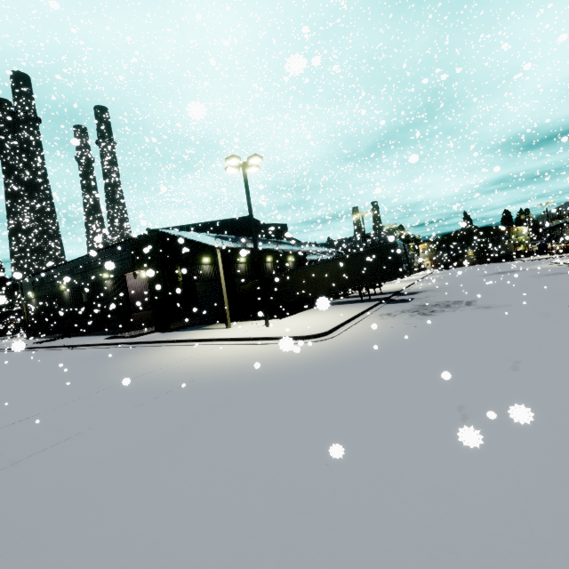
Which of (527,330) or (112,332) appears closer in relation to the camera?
(527,330)

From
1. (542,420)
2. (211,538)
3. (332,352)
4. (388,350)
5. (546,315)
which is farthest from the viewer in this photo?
(546,315)

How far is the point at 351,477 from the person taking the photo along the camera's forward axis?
3.82 m

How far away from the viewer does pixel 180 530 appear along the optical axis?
11.0ft

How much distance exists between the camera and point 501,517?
2928mm

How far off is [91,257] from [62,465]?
27.1 metres

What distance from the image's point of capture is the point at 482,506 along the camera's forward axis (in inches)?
122

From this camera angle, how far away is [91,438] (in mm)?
6160

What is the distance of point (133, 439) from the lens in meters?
5.83

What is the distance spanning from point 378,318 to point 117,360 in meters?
14.0

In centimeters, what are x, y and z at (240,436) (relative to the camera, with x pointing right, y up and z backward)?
(-83, -285, -534)

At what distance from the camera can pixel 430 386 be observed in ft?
20.6

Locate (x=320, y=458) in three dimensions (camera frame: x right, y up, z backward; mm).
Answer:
(549, -2649, -4336)

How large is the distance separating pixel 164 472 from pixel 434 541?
3.86 metres

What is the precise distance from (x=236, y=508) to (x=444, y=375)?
300cm

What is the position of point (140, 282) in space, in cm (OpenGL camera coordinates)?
(-1295, 20, -2550)

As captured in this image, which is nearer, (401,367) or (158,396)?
(401,367)

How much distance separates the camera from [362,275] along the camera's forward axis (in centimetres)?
2198

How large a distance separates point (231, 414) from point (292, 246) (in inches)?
971

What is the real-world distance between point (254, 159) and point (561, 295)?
58.0 ft

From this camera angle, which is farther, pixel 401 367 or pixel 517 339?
pixel 517 339

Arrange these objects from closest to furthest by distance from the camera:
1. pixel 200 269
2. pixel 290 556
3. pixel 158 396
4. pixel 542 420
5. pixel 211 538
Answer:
pixel 290 556, pixel 211 538, pixel 542 420, pixel 158 396, pixel 200 269

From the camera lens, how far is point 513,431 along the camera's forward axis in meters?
4.30
